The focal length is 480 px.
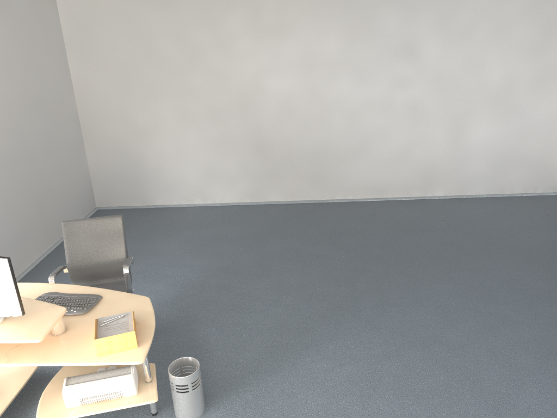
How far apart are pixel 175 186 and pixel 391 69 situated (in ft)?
11.4

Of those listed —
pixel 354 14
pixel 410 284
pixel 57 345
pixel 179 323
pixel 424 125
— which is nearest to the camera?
pixel 57 345

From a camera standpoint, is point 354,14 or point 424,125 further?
point 424,125

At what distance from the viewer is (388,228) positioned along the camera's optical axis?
6.10 m

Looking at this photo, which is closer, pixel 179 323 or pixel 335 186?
pixel 179 323

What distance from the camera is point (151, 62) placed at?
6569 mm

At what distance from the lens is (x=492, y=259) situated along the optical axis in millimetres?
5200

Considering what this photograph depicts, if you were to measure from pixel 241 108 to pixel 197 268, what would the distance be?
8.28 ft

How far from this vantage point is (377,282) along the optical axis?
15.9 feet

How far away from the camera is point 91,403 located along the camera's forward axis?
305 cm

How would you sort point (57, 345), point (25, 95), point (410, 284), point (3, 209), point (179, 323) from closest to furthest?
point (57, 345) < point (179, 323) < point (410, 284) < point (3, 209) < point (25, 95)

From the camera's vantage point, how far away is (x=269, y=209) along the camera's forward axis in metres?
6.98

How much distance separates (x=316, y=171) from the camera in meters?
7.01

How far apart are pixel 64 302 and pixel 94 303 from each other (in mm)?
213

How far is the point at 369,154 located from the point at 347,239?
1.60m

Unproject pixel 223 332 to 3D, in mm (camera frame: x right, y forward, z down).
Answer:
(-474, 4179, 1072)

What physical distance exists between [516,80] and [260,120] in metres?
3.48

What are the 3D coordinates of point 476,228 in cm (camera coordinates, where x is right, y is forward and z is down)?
(245, 597, 25)

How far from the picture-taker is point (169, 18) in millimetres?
6360

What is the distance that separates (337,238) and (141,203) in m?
3.16

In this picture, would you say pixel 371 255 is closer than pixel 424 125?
Yes

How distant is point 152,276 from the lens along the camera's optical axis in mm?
5228

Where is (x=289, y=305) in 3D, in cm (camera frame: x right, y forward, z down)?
(10, 454, 91)
